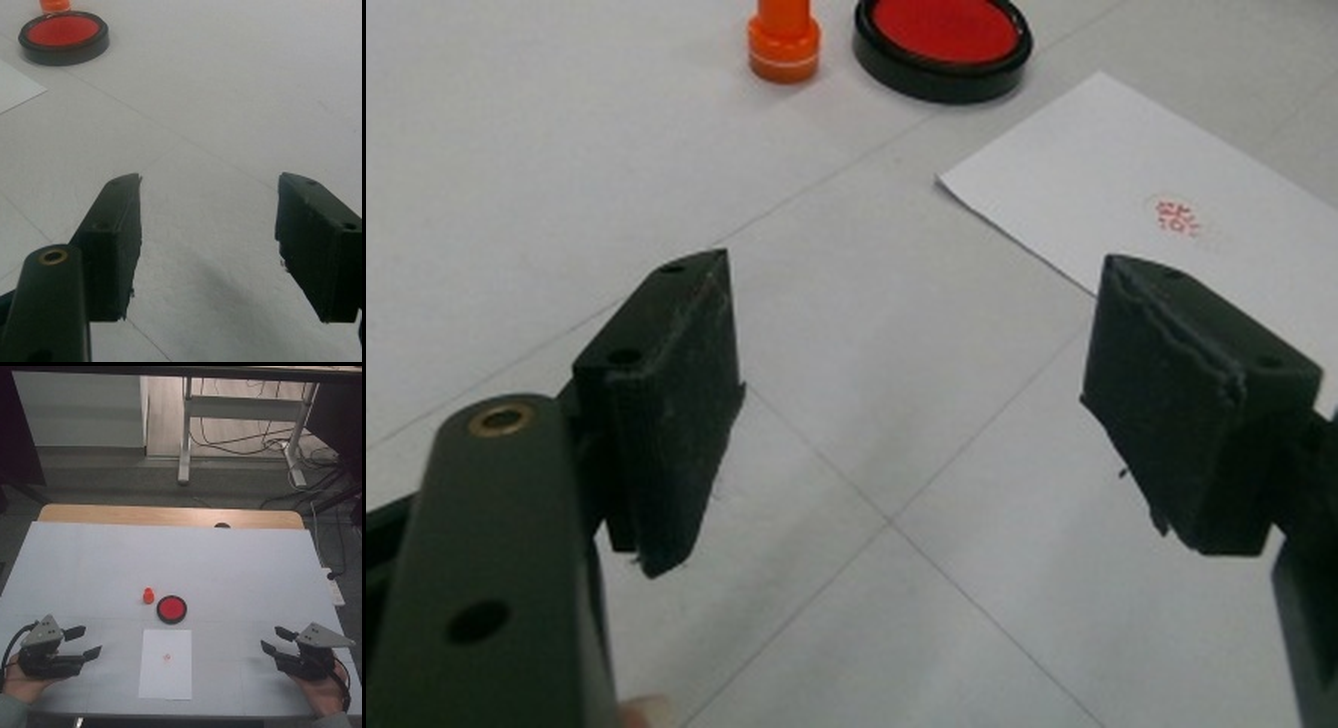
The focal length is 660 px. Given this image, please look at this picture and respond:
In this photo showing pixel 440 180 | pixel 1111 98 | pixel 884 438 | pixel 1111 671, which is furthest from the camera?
pixel 1111 98

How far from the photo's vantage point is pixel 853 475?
0.495 feet

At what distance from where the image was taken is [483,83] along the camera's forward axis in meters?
0.215

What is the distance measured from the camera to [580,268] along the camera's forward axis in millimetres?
176

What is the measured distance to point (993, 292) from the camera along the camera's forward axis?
18.7 cm

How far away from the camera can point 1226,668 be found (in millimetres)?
134

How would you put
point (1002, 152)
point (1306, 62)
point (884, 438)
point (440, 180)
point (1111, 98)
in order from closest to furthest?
point (884, 438), point (440, 180), point (1002, 152), point (1111, 98), point (1306, 62)

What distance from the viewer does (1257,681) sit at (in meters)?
0.134

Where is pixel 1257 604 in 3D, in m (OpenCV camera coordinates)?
(0.090, 0.054, 0.143)

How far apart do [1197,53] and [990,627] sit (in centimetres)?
26.6

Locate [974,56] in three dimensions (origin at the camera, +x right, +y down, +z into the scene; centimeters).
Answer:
(4.5, -11.2, 23.6)

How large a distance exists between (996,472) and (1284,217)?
15.3cm

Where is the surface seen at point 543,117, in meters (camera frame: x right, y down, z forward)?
(-0.097, -0.078, 0.209)

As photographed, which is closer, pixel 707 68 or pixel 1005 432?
pixel 1005 432

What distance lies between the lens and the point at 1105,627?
0.449ft

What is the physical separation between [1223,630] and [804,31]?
21.8cm

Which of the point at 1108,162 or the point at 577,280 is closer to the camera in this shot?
the point at 577,280

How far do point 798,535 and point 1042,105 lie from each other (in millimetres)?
187

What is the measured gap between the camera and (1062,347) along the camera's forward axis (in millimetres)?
178

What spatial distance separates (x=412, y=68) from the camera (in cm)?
21.5

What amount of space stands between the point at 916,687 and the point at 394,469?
117 mm

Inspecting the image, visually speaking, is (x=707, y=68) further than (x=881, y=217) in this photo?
Yes

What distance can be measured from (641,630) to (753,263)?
0.098 metres
